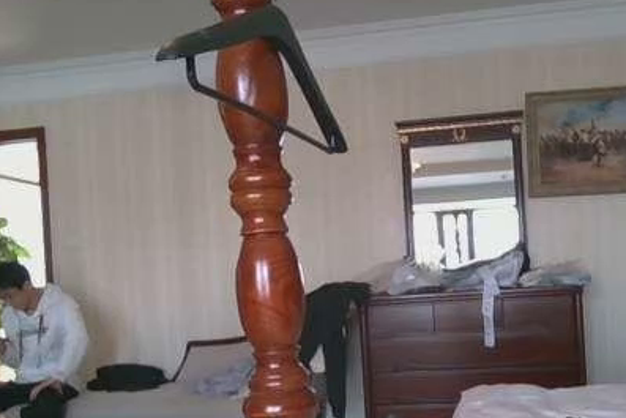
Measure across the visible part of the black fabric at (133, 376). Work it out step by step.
Physical size ~ 40.1 cm
Endpoints: (96, 376), (164, 376)
Size in the image = 164 - 96 = 68 px
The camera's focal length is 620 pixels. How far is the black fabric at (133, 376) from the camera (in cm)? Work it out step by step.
Depth = focal length * physical size / size in the image = 620 * 40.1 / 68 = 365.6 cm
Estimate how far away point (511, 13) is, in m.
3.655
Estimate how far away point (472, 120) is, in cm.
365.0
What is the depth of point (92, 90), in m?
4.067
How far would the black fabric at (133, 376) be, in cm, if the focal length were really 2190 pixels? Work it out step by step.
Depth = focal length * physical size / size in the image = 2190 * 40.1 / 68 = 1291.5 cm
